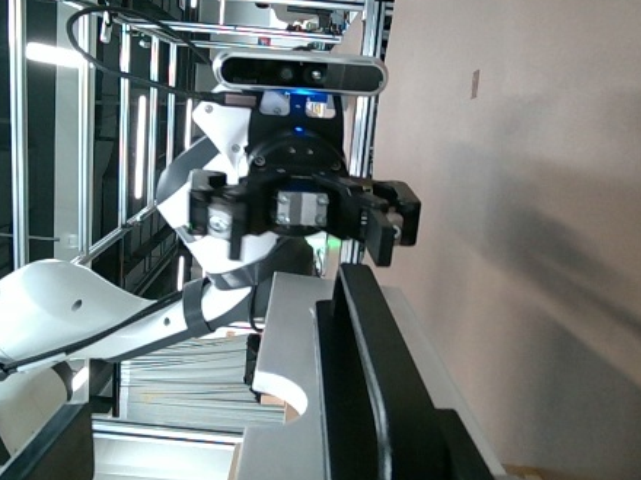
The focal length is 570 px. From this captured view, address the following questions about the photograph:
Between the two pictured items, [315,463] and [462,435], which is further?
[315,463]

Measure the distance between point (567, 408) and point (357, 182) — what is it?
0.638 feet

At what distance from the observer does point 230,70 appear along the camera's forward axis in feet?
1.189

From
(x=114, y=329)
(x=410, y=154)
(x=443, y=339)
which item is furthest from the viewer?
(x=410, y=154)

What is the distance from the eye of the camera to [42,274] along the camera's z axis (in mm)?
558

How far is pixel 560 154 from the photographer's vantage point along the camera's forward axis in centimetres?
39.5

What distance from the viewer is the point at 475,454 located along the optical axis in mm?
126

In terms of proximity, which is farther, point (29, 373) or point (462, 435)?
point (29, 373)

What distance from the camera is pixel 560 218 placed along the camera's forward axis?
0.390 meters

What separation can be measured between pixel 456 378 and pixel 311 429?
0.435 m

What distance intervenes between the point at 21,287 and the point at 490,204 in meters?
0.456

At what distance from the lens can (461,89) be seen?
64.3cm

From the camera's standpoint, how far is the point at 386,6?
1.790m

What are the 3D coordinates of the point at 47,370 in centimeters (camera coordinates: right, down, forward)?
(-27.8, 13.2, 56.8)

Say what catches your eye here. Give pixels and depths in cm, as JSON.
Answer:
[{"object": "handle", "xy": [378, 402], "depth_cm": 14.4}]

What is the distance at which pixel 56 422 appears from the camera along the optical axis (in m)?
0.134

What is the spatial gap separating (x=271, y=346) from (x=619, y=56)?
261 millimetres

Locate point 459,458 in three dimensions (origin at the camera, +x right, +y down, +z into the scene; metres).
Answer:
(0.030, 0.047, 0.124)
